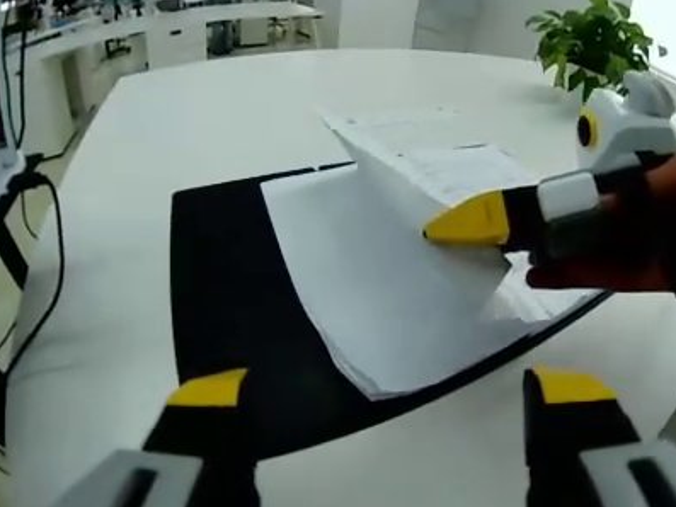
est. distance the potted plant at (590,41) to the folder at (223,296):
98.8cm
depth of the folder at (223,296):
30.1cm
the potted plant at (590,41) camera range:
62.9cm
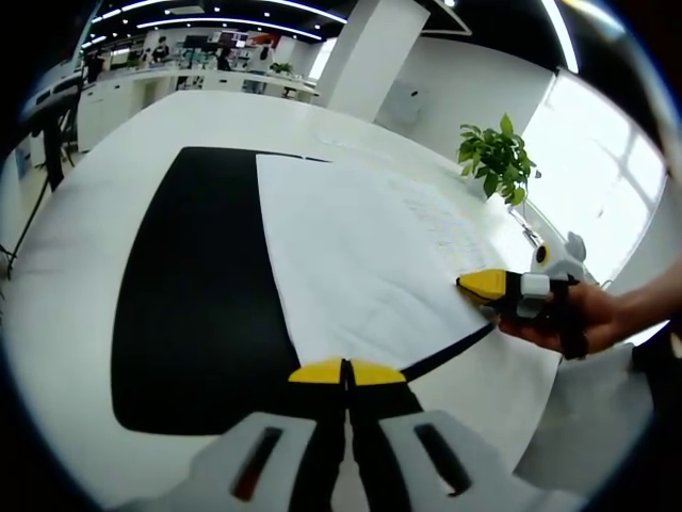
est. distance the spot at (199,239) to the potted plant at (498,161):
95.0cm
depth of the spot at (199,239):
14.6cm
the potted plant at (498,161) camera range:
66.7cm
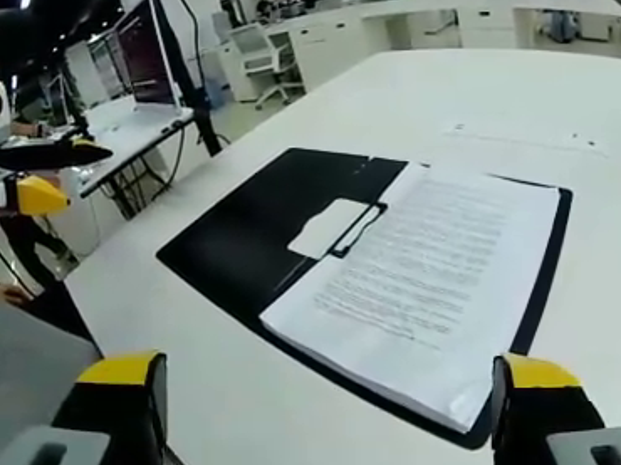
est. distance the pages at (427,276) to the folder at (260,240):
22.5cm
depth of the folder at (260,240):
45.9cm
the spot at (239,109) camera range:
373.4cm
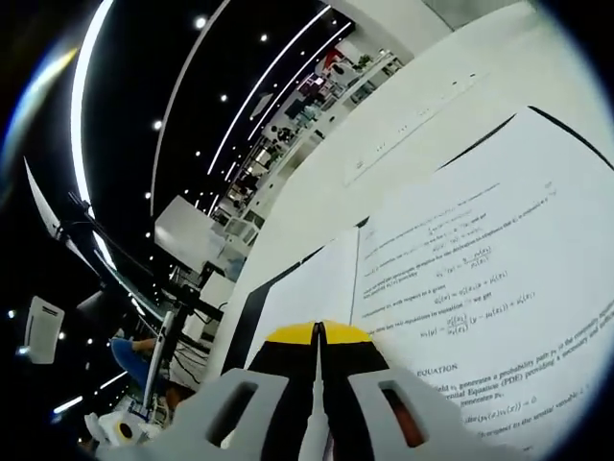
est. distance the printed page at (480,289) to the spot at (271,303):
27.6cm
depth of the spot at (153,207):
345.6cm
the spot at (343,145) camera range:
51.6cm
